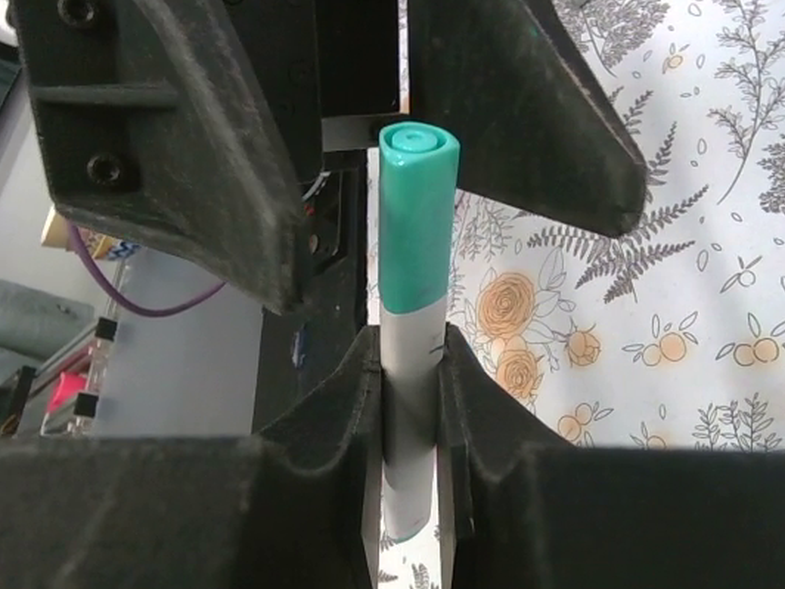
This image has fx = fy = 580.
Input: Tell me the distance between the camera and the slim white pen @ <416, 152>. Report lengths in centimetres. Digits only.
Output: 8.2
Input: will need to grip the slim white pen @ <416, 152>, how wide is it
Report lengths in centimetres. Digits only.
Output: 1.2
